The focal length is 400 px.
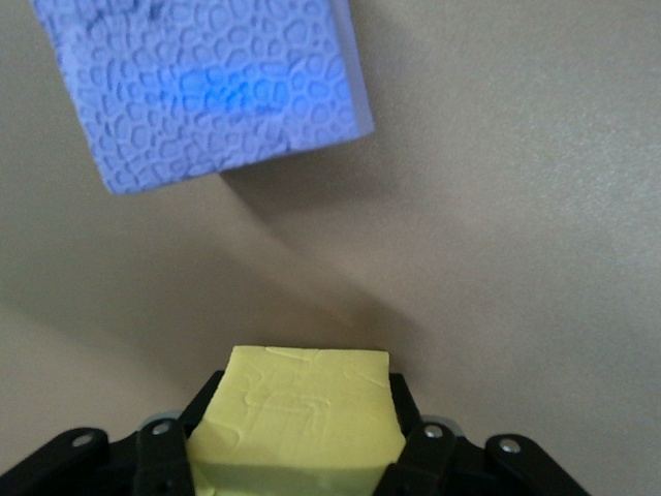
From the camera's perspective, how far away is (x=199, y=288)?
16.1 centimetres

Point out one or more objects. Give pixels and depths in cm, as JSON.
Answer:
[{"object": "yellow foam cube", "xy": [300, 419], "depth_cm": 11.9}]

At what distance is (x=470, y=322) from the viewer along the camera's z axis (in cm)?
15.0

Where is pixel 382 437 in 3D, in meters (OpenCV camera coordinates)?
(0.014, 0.052, 0.113)

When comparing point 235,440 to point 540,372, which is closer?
point 235,440

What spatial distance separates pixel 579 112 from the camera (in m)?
0.124

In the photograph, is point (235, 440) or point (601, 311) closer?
point (235, 440)

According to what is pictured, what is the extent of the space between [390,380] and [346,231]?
5.9 centimetres

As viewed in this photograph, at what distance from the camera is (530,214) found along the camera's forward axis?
13.6 cm

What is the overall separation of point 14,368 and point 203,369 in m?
0.095

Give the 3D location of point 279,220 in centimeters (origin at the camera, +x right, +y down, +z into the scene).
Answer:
(-2.0, -1.2, 14.8)

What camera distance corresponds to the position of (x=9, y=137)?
15.2cm

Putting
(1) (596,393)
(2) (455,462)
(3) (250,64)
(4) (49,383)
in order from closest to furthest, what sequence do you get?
(3) (250,64) → (2) (455,462) → (1) (596,393) → (4) (49,383)

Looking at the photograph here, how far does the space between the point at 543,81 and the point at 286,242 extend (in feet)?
0.328

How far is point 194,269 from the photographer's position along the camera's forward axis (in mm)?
159

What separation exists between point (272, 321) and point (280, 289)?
0.015m

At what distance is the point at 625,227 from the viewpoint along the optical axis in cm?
13.3

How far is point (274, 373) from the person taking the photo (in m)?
0.140
